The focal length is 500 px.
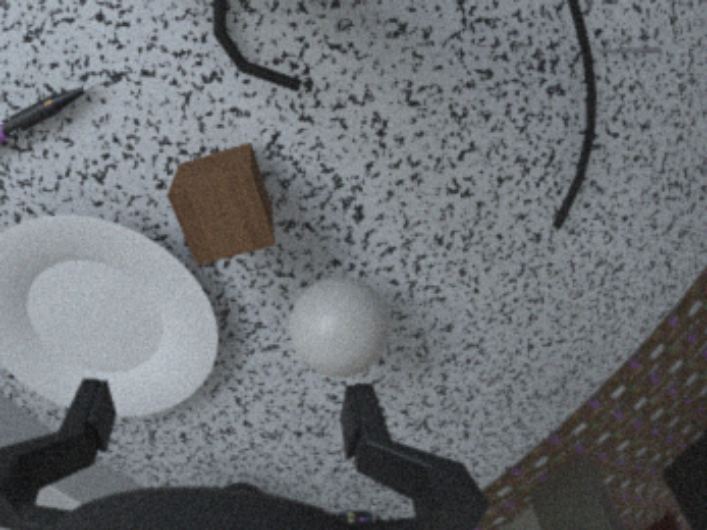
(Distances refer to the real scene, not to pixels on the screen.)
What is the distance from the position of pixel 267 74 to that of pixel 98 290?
0.525 ft

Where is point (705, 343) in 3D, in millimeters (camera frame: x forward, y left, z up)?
(1504, -1305, -287)

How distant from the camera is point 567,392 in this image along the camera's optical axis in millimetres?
400

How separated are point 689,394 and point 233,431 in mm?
2010

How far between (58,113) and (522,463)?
180.0 centimetres

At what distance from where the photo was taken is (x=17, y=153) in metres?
0.216

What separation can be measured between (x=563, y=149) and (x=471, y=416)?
0.734 feet

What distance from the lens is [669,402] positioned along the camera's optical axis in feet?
5.429

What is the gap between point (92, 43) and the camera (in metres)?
0.197

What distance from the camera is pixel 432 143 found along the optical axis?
258 millimetres

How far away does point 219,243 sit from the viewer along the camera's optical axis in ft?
0.735

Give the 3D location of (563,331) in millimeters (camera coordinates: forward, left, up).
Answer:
(356, -161, -50)

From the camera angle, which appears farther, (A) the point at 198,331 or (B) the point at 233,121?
(A) the point at 198,331

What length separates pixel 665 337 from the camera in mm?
1417

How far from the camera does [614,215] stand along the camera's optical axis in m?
0.307
